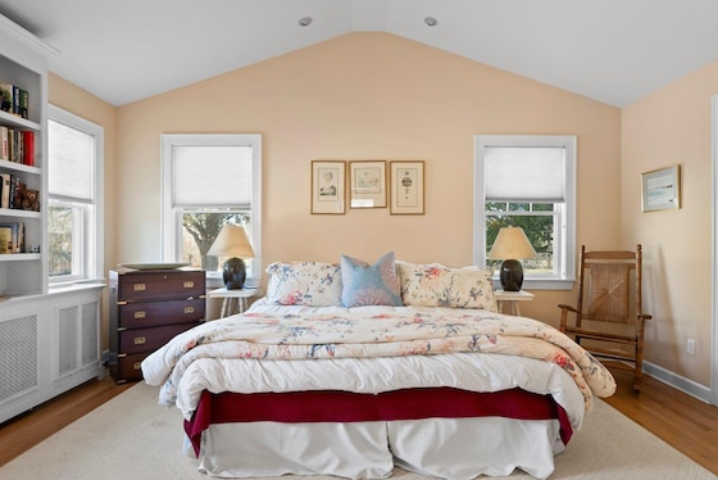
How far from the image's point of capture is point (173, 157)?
158 inches

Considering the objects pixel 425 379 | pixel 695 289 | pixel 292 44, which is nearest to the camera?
pixel 425 379

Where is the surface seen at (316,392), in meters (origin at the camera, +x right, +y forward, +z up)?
(-0.21, 1.95, -0.74)

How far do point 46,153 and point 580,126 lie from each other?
454 cm

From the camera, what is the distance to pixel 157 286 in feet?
11.0

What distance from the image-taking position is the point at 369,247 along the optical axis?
3.97 m

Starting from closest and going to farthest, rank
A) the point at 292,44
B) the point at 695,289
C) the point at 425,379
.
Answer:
the point at 425,379 < the point at 695,289 < the point at 292,44

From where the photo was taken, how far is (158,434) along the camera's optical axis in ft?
7.81

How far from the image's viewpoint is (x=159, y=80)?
3.78m

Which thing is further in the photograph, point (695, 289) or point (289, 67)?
point (289, 67)

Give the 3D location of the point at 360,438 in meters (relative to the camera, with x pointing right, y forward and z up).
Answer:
(0.01, 1.95, -0.97)

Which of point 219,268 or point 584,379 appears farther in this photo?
point 219,268

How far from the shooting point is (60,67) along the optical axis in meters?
3.23

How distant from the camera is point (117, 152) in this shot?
158 inches

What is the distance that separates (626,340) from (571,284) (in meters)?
0.84

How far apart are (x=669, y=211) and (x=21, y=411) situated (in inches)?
197

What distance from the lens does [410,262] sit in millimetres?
3974

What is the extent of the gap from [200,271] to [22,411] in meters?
1.50

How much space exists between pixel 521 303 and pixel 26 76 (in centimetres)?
444

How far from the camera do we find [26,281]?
284 centimetres

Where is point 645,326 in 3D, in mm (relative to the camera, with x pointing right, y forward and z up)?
(2547, 3502, -769)

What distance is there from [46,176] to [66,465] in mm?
1958

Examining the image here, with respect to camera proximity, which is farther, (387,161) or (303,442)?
(387,161)
